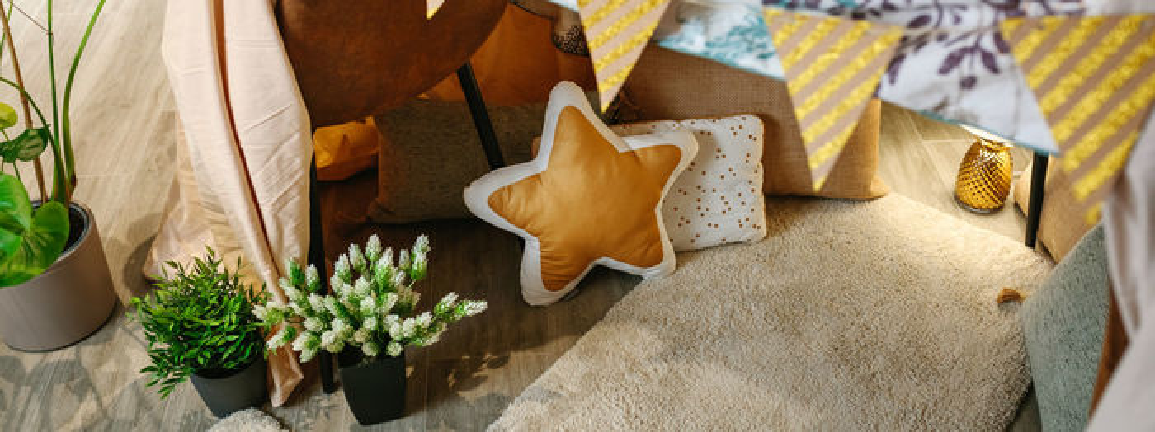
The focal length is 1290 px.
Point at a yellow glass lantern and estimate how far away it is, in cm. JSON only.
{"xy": [984, 173], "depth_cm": 252.1}
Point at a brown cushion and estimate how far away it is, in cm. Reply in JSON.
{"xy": [763, 98], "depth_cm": 243.7}
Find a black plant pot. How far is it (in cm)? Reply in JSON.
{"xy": [373, 386], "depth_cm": 210.1}
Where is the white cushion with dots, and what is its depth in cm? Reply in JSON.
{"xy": [715, 182], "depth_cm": 240.8}
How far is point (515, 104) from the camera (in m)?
2.453
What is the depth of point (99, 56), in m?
3.079
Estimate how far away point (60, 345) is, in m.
2.288
